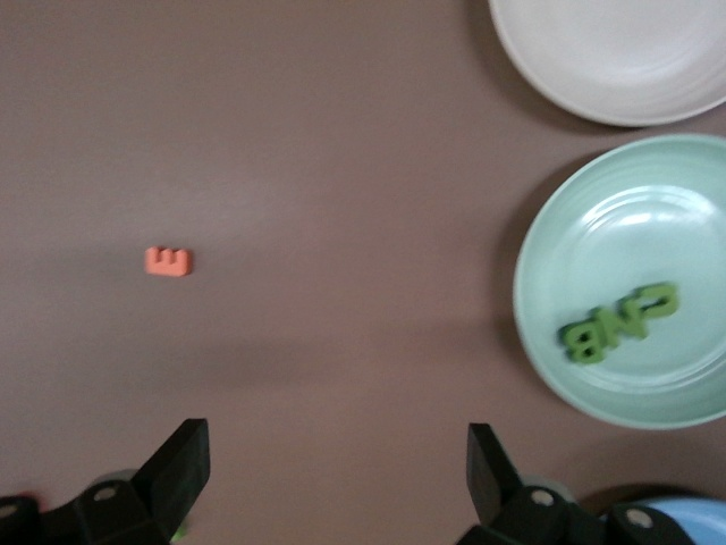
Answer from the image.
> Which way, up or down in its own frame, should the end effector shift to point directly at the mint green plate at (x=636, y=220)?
up
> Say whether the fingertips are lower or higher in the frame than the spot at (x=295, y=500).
higher
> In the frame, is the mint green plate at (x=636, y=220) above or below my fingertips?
above
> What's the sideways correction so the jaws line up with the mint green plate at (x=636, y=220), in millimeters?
right 200
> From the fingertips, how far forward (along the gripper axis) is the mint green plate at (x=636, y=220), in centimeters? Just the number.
15.2
